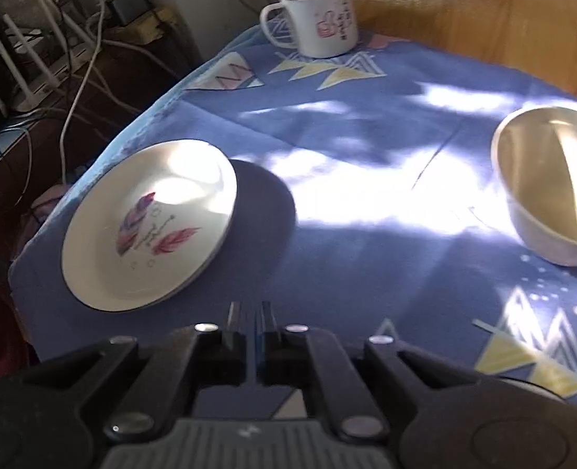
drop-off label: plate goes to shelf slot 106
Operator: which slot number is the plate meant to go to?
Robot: slot 106
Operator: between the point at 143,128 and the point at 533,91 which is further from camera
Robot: the point at 143,128
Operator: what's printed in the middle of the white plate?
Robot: feathers and some writing
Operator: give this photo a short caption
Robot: gripper over a sunlit table with dishes
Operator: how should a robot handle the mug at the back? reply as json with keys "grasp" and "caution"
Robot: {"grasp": "close on the handle or around the body", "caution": "keep it upright in case there's something in it"}
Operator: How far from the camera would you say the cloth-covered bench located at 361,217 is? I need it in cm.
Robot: 30.2 cm
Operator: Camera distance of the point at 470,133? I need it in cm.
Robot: 32.8 cm
